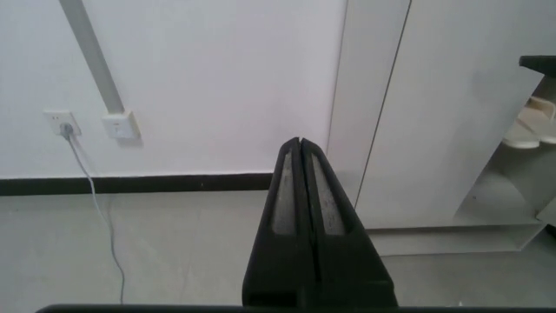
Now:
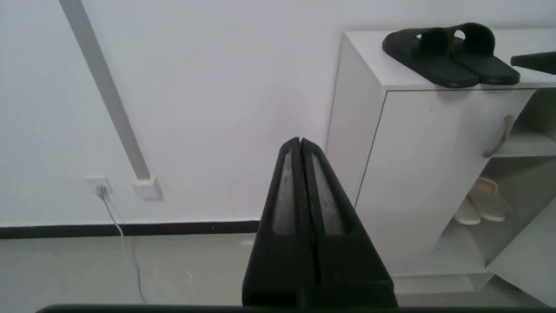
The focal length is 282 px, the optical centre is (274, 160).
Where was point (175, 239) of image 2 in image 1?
[158, 197]
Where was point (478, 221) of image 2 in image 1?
[537, 144]
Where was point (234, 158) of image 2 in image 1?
[226, 84]
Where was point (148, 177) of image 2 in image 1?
[121, 111]
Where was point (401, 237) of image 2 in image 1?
[437, 162]
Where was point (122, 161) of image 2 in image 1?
[89, 87]
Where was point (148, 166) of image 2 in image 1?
[121, 96]
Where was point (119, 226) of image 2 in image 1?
[92, 180]
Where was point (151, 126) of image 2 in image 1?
[122, 36]
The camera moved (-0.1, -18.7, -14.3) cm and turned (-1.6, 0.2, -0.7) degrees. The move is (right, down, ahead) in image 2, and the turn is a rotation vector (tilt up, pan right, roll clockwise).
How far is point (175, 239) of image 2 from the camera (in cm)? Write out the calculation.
Same point in image 1: (158, 197)
Lens distortion: small
Corrected for the turn = (158, 197) rotated by (1.6, -0.2, 0.7) degrees = (157, 188)
Parallax in y = 188 - 239 = -51 px
Pixels from centre = 188 - 160 = 28 px
Depth = (focal length · move down - pixels from centre · move ahead) / parallax = (282 · (-18.7) - 28 · (-14.3)) / (-51) = (-5273.4 - (-400.4)) / (-51) = -4873 / (-51) = 95.5 cm
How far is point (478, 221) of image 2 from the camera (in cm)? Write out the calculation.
Same point in image 1: (537, 144)
Lens distortion: too large to triangulate
Depth ≈ 66.2 cm
